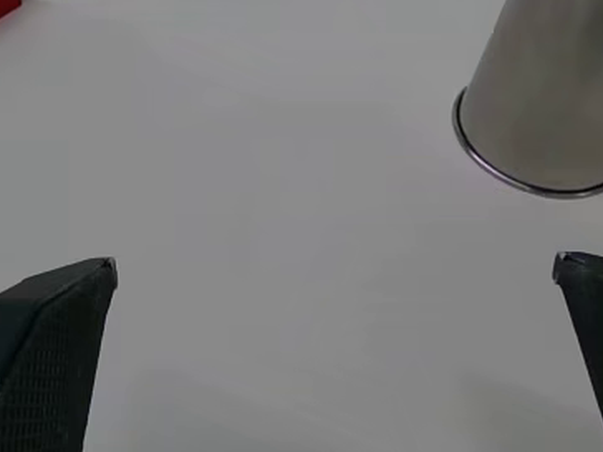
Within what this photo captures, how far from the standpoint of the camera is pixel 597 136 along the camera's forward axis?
0.199 m

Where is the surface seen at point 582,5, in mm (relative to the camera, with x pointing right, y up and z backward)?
(74, 58, -174)

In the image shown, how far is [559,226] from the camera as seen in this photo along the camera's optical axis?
0.675 ft

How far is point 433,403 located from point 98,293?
0.269 feet

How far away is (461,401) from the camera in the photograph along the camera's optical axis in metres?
0.143

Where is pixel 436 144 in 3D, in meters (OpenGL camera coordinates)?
(0.046, 0.028, -0.224)

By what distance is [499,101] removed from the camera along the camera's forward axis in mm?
207

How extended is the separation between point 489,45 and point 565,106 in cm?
3.3

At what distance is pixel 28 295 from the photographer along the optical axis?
78mm

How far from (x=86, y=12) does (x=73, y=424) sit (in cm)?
20.8

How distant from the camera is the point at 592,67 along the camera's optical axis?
7.19 inches

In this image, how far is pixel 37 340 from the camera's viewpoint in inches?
2.80

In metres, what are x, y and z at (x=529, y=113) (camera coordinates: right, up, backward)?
(0.069, 0.034, -0.200)

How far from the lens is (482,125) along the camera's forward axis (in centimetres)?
21.6

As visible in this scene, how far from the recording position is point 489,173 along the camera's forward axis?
21.8 cm
